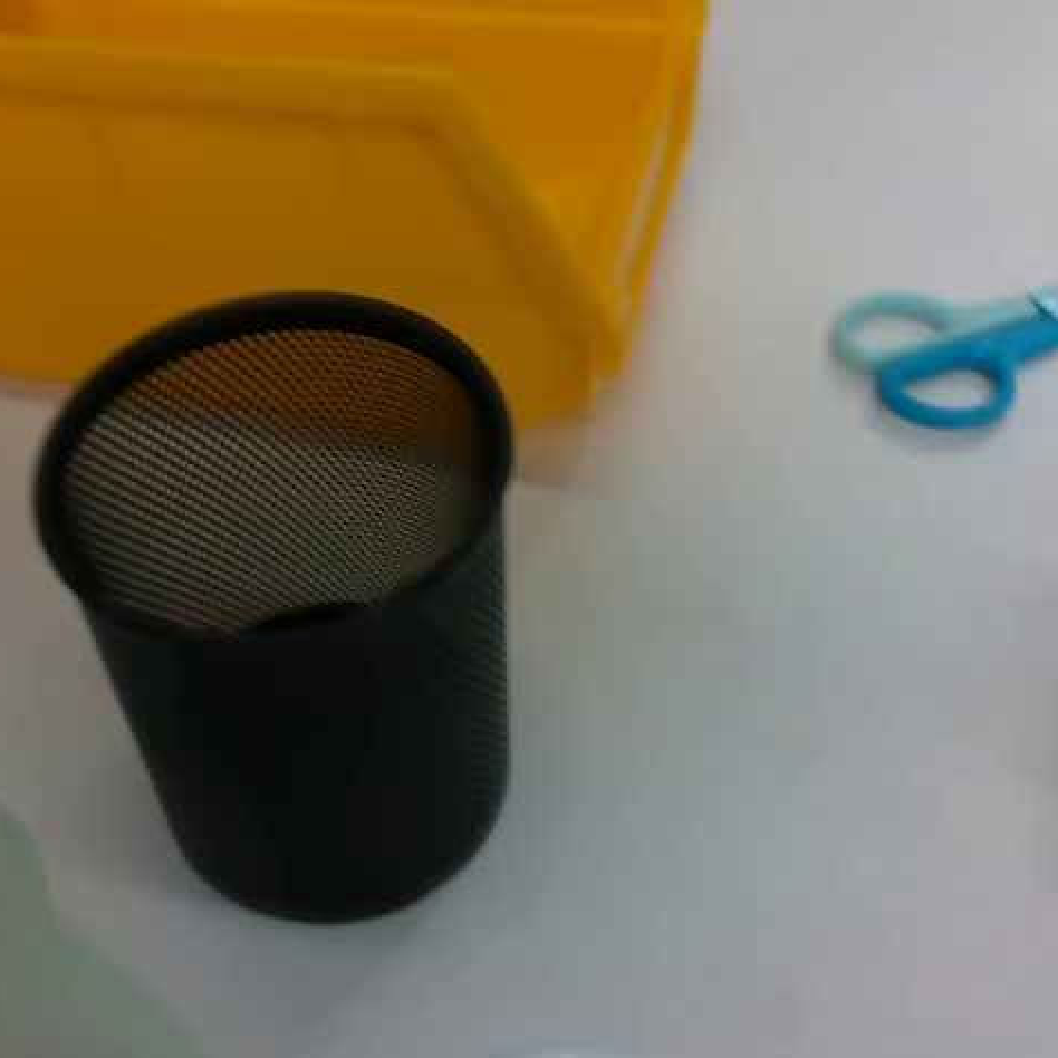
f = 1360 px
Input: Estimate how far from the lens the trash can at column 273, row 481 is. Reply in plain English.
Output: About 28.9 centimetres from the camera.
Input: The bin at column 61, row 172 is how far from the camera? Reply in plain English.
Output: About 33.1 centimetres from the camera.
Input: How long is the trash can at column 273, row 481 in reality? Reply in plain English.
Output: 12.5 centimetres.
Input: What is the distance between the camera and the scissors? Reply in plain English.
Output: About 36.1 centimetres.
